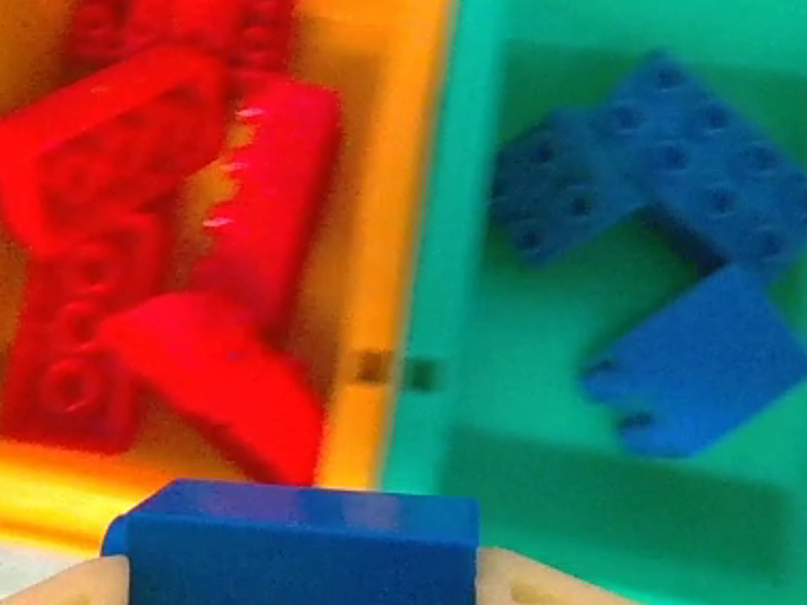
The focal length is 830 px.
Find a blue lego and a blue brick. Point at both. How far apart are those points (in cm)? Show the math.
Blue lego: at (716, 354), depth ~ 19.4 cm
Blue brick: at (562, 191), depth ~ 20.6 cm
Difference across the image ~ 5.1 cm
Depth difference = 20.6 - 19.4 = 1.2 cm
Distance = sqrt(difference across the image**2 + depth difference**2) = sqrt(5.1**2 + 1.2**2) = 5.2 cm
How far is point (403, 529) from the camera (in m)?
0.085
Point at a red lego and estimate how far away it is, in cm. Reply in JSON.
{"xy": [195, 347], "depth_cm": 19.0}
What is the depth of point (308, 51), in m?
0.252
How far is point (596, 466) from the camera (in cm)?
22.2
